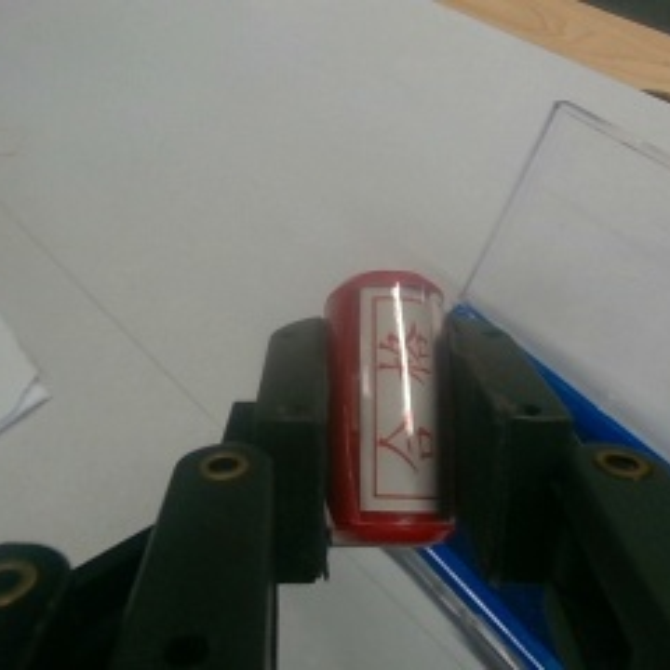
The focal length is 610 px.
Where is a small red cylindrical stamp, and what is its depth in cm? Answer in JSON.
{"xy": [383, 311], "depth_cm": 9.9}
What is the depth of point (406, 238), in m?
0.283
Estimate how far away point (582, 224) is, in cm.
28.2
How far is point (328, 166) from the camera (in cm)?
31.5
